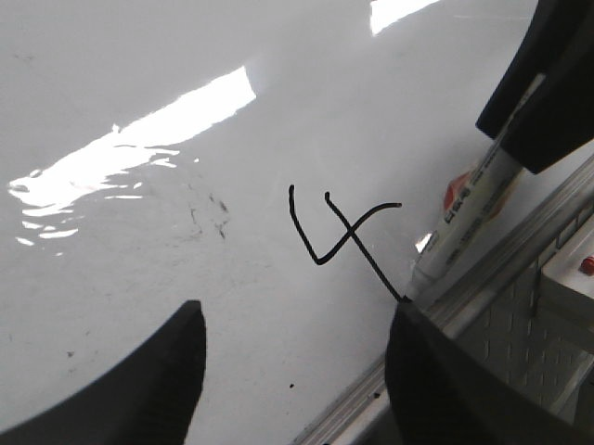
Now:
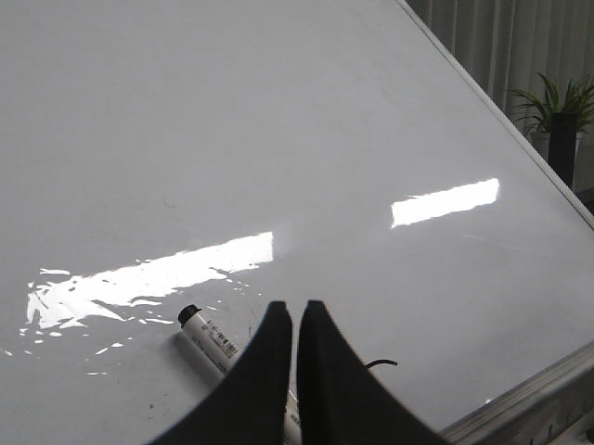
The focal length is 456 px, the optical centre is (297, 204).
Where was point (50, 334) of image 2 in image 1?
out of view
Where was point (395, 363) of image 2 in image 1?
[399, 205]
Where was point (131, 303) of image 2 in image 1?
[0, 220]
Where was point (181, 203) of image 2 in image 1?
[39, 50]
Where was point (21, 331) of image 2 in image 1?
out of view
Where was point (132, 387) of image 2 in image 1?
[36, 336]
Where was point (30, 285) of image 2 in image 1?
out of view
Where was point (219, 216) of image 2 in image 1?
[107, 58]
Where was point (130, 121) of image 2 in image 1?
out of view
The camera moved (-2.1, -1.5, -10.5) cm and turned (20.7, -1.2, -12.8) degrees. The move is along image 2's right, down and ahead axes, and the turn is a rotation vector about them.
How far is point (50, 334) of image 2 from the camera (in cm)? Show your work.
Same point in image 1: out of view, so can't triangulate
Estimated depth ≈ 26.3 cm
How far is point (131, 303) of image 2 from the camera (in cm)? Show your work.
Same point in image 1: (0, 220)
Lens distortion: small
Without the rotation = (0, 220) rotated by (-20.7, 1.2, 12.8) degrees = (-17, 321)
Disparity in x = -17 - 131 = -148 px
Pixels from centre = -17 - 297 = -314 px
Depth = (focal length * move right - pixels from centre * move ahead) / disparity = (456 * (-2.1) - (-314) * (-10.5)) / (-148) = (-957.6 - 3297) / (-148) = -4254.6 / (-148) = 28.7 cm
